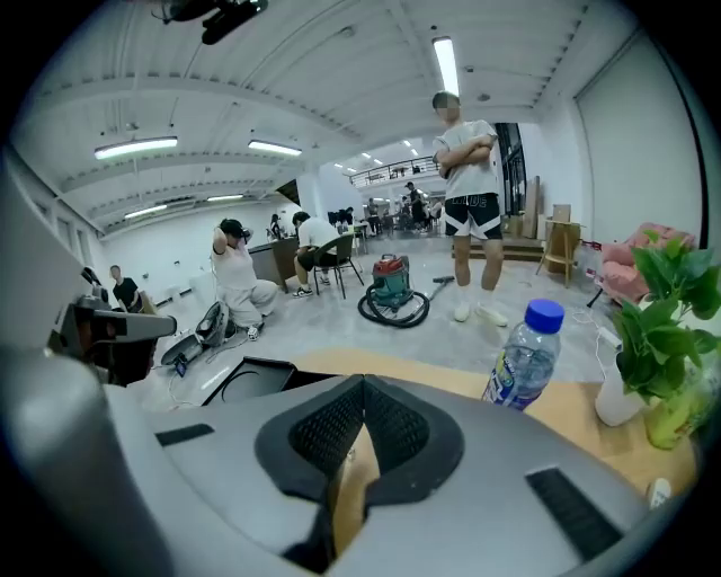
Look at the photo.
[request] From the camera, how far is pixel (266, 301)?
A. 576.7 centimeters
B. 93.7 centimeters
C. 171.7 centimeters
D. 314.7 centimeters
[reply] C
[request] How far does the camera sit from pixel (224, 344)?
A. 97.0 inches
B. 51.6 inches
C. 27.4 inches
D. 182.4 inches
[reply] B
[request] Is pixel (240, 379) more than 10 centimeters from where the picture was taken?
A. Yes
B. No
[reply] A
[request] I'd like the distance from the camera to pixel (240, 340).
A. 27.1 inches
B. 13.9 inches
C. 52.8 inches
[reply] C
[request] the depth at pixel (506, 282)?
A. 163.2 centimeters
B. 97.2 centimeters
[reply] A
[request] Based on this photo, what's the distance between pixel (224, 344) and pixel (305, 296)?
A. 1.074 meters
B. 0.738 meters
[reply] A
